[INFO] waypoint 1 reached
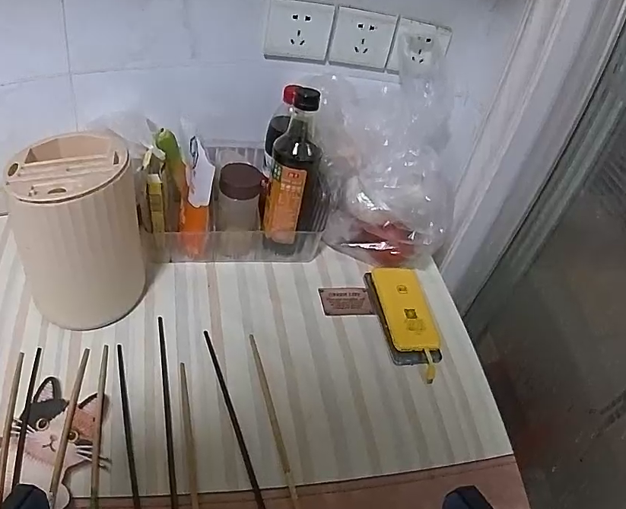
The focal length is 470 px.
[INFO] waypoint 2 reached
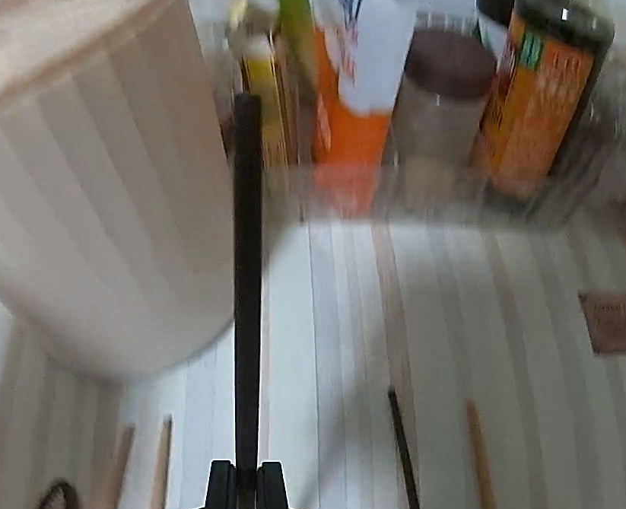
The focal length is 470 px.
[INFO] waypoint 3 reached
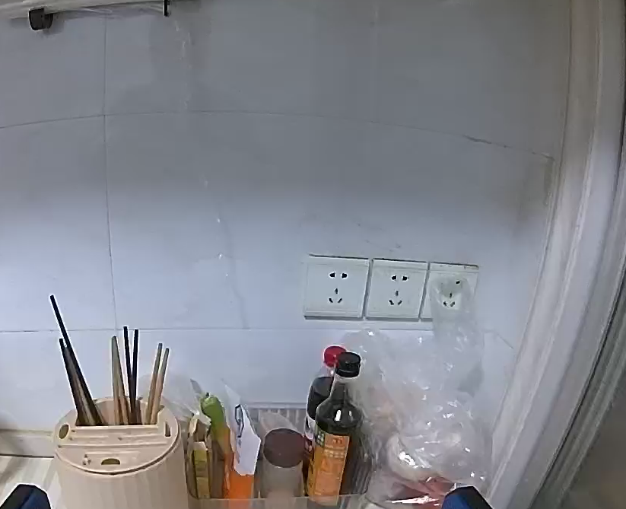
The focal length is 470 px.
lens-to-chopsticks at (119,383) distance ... 49.6 cm
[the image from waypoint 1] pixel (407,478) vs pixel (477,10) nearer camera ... pixel (407,478)
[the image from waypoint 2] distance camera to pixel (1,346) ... 27.9 cm
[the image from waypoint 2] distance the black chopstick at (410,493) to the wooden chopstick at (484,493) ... 4.6 cm
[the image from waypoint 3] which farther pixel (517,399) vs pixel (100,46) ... pixel (517,399)
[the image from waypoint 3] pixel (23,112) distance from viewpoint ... 49.9 cm
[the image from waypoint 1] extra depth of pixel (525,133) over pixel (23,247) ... 16.0 cm
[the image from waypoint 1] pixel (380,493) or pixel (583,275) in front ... pixel (380,493)
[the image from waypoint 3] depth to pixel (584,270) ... 55.6 cm
